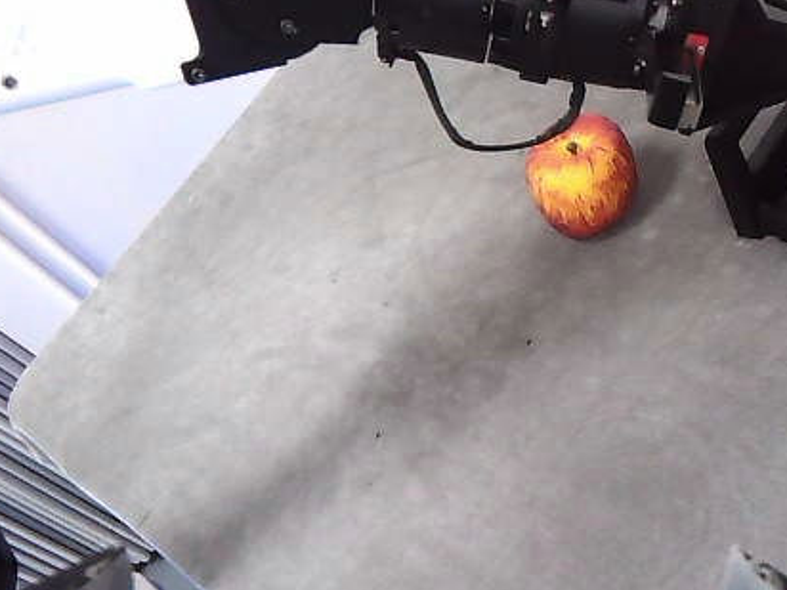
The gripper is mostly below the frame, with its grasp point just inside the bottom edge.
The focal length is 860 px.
the apple left/right of gripper ... right
range to the apple ... 53.8 cm
wrist cam up-down from the gripper's centerline to the apple ... up by 1.3 cm
